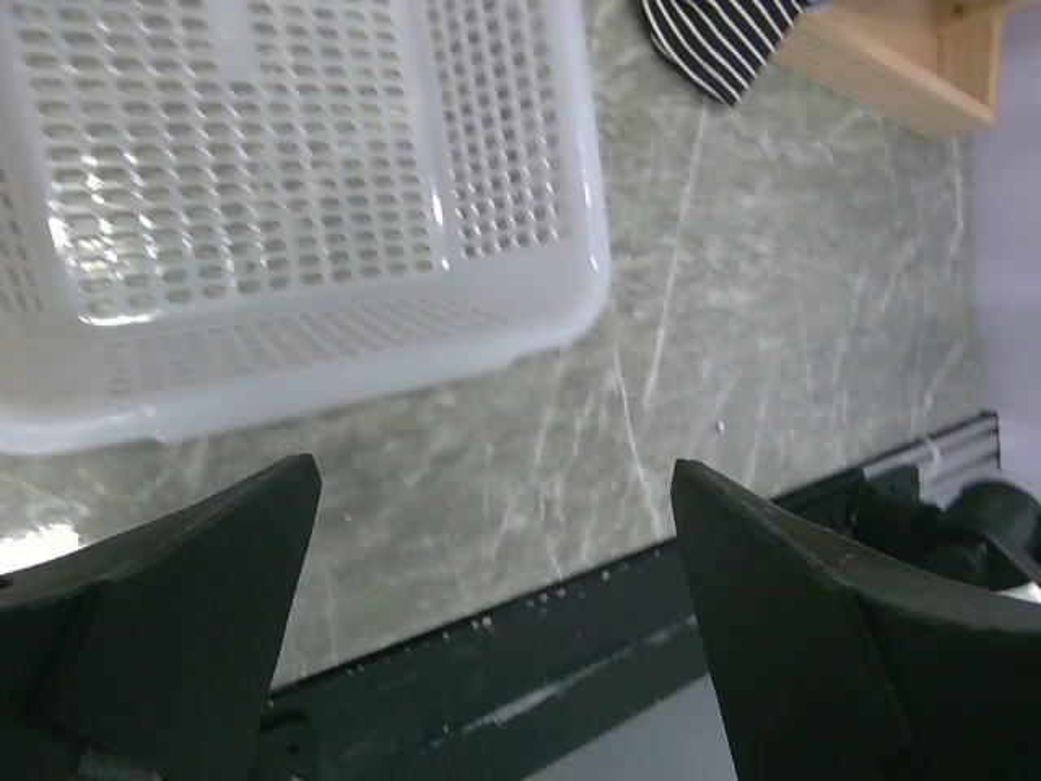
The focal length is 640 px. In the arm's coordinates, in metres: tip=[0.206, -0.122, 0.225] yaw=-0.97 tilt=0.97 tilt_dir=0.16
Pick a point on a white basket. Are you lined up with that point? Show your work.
White basket: at (295, 207)
Going straight down, the gripper lands at: (293, 411)
Offset right in the image ≈ 0.001 m
Offset up in the image ≈ 0.106 m
Image right, in the arm's axes = (cos(yaw), sin(yaw)) = (cos(-0.97), sin(-0.97)) = (0.565, -0.825)
Image up, in the arm's axes = (-sin(yaw), cos(yaw)) = (0.825, 0.565)
Move = offset right × image right + offset up × image up = 0.001 × (0.565, -0.825) + 0.106 × (0.825, 0.565) = (0.088, 0.059) m
Goal = tip + move = (0.206, -0.122) + (0.088, 0.059) = (0.294, -0.063) m
Distance to move = √(0.088² + 0.059²) = 0.106 m
Lined up (within 0.02 m)? 0.106 ≥ 0.02, so no
